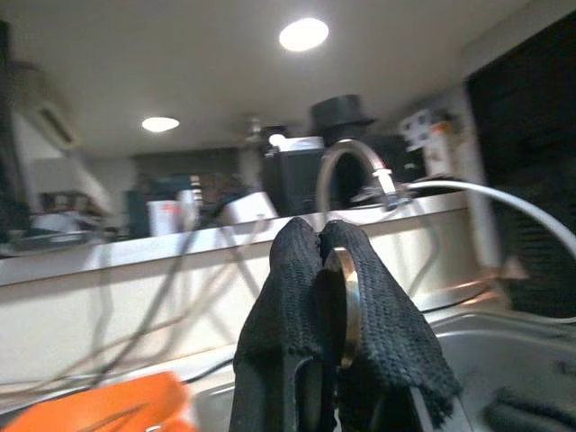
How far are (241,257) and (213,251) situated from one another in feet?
0.175

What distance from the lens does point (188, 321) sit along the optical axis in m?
0.611

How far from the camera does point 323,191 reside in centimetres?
63.3

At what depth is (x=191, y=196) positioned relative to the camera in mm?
618

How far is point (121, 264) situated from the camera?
21.93 inches

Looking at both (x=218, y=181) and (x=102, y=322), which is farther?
(x=218, y=181)

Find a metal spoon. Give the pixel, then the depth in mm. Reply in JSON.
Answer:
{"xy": [345, 305], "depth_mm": 63}

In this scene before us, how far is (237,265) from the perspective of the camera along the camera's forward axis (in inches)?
25.43

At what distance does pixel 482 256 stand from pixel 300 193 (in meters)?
0.387

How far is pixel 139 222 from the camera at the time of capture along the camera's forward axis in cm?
63.6

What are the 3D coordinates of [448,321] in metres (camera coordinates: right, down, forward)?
(0.295, 0.194, 0.677)

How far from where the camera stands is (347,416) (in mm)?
61

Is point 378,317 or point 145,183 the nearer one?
point 378,317

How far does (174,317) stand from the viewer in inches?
23.62

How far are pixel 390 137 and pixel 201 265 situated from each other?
1.669 ft

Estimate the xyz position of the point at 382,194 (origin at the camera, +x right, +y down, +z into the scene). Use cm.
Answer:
(11.6, -2.9, 46.1)

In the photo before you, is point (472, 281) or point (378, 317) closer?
point (378, 317)

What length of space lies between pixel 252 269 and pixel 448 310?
406 mm
